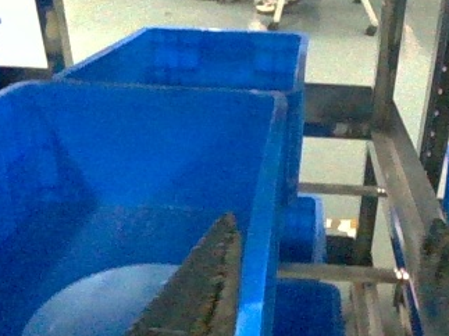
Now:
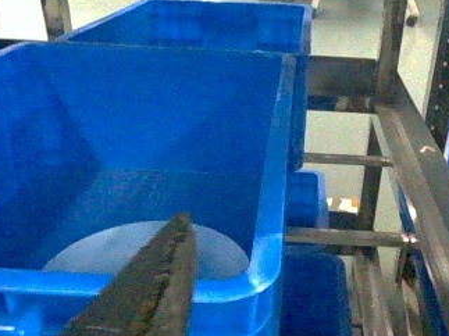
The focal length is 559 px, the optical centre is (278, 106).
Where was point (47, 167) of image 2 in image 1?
[44, 203]
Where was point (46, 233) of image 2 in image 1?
[41, 274]
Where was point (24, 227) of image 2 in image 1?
[20, 267]
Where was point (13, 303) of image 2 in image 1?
out of view
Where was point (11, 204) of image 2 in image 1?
[8, 243]
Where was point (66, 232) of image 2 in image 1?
[61, 272]
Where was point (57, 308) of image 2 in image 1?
out of view
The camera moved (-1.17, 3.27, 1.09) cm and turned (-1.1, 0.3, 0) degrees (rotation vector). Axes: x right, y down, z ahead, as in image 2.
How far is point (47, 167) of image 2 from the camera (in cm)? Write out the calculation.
In image 1: (44, 203)
Lens distortion: small
With the camera's turn undone = (44, 203) rotated by (1.1, -0.3, 0) degrees = (41, 192)
Parallax in y = 192 - 167 = 25 px
Pixels from centre = 192 - 106 = 86 px
Depth = (focal length · move down - pixels from centre · move ahead) / parallax = (559 · 3.27 - 86 · 1.09) / 25 = (1827.93 - 93.74) / 25 = 1734.19 / 25 = 69.4 cm
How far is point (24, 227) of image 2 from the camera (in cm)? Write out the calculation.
In image 1: (20, 267)
Lens distortion: small
With the camera's turn undone = (20, 267) rotated by (1.1, -0.3, 0) degrees = (18, 256)
Parallax in y = 256 - 227 = 29 px
Pixels from centre = 256 - 106 = 150 px
Depth = (focal length · move down - pixels from centre · move ahead) / parallax = (559 · 3.27 - 150 · 1.09) / 29 = (1827.93 - 163.5) / 29 = 1664.43 / 29 = 57.4 cm
